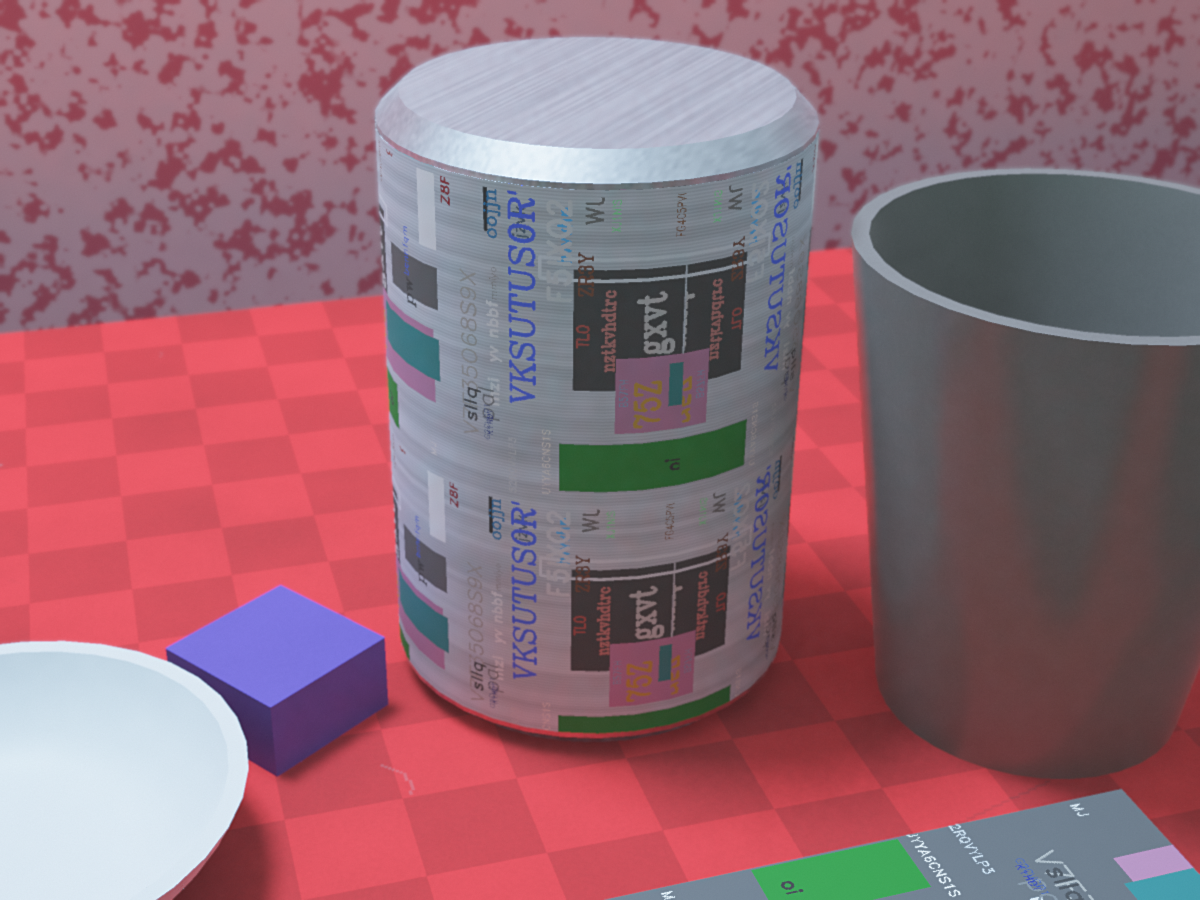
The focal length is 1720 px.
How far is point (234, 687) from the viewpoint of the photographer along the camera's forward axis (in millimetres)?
296

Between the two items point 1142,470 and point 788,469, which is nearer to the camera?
point 1142,470

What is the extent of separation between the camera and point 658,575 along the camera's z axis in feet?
0.946

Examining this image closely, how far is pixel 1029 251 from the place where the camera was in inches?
12.63

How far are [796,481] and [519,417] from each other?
0.134 m

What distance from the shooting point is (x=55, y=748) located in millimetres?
294

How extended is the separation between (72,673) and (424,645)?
6.1cm

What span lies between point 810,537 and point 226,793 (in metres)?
0.153

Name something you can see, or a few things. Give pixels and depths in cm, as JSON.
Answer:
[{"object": "can", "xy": [593, 375], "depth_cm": 26.9}, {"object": "block", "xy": [288, 674], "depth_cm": 29.9}]

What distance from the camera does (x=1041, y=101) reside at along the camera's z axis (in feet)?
2.031

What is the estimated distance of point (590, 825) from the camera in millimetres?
287

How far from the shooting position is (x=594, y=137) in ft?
0.856

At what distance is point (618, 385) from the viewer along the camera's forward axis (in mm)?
270

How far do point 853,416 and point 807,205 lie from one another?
0.490 feet

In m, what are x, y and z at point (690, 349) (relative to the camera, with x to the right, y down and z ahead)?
(0.014, -0.016, 0.270)

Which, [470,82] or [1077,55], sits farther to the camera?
[1077,55]

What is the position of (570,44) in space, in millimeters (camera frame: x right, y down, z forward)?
(-5, -73, 309)

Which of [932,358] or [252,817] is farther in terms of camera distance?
[252,817]
